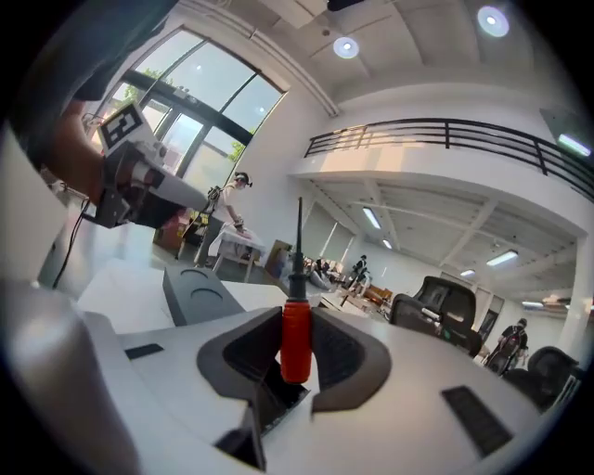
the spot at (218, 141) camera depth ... 8.2 ft
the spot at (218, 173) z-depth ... 9.0 ft
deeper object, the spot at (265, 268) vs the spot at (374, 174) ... the spot at (265, 268)
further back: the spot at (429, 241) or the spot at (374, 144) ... the spot at (429, 241)
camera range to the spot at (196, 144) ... 7.3 ft
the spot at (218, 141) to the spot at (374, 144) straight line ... 10.6 ft
